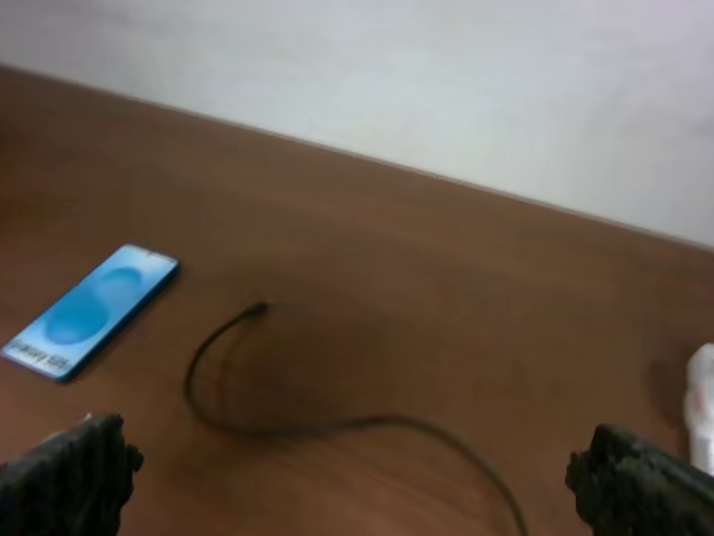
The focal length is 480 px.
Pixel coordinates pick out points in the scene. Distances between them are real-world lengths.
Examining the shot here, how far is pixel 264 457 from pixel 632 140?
0.502m

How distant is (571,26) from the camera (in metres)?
0.489

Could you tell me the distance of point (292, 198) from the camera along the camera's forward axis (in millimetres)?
609

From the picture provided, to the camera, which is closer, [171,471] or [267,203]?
[171,471]

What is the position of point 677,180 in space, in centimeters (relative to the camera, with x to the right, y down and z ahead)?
(36.3, -9.8, 53.9)

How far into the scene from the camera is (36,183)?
616 mm

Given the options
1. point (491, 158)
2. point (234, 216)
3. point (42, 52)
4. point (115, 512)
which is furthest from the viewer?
point (42, 52)

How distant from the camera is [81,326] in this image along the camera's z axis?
0.439 m

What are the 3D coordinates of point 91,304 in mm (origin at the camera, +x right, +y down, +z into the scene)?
(-253, 35, 460)

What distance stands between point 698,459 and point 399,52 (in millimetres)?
506

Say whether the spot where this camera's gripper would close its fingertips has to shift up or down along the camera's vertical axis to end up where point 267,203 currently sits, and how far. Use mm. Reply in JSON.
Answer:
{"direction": "up", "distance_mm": 115}

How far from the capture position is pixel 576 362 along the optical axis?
0.436 meters

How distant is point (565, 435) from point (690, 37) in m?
0.392

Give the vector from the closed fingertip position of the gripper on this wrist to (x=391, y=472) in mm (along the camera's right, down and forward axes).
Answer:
(26, 117, 261)

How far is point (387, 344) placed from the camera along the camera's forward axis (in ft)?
1.453

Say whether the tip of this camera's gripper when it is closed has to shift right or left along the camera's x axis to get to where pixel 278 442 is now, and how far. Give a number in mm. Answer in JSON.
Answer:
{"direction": "left", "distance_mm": 60}

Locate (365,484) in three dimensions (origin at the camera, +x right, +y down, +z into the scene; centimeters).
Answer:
(0.6, 15.7, 34.9)

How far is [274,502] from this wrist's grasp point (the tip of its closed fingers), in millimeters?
281

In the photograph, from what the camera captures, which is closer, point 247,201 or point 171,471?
point 171,471

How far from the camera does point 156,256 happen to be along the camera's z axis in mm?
508

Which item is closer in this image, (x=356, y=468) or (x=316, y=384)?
(x=356, y=468)

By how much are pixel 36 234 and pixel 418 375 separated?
451mm

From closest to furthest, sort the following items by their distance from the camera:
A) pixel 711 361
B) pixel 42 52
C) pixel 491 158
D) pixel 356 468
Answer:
pixel 356 468
pixel 711 361
pixel 491 158
pixel 42 52

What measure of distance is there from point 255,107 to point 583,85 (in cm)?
44.9

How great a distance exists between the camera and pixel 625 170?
0.556m

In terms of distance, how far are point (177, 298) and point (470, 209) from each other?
360mm

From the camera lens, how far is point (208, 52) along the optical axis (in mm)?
694
